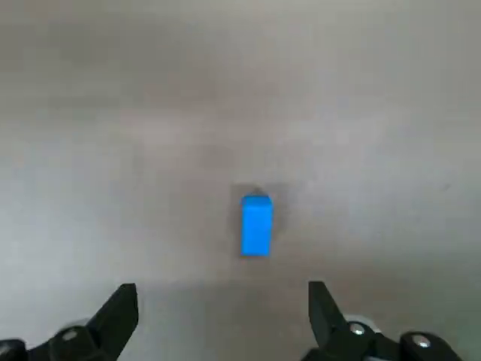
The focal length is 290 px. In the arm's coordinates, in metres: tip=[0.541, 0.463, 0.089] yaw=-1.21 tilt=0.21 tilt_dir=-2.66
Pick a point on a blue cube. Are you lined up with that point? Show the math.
Blue cube: at (256, 224)
Going straight down, the gripper lands at: (228, 218)
Error right in the picture: about 0.020 m
Error up in the picture: about 0.006 m (measured parallel to the ground, though from here the point appears below the landing spot)
Picture right, in the arm's axes = (cos(yaw), sin(yaw)) = (cos(-1.21), sin(-1.21)) = (0.353, -0.936)
Picture up, in the arm's axes = (-sin(yaw), cos(yaw)) = (0.936, 0.353)
Move = error right * picture right + error up * picture up = 0.020 * (0.353, -0.936) + 0.006 * (0.936, 0.353) = (0.013, -0.017) m
Goal = tip + move = (0.541, 0.463) + (0.013, -0.017) = (0.554, 0.446) m
Length of the move = sqrt(0.013^2 + (-0.017)^2) = 0.021 m
Lined up (within 0.02 m)? 0.021 >= 0.02, so no
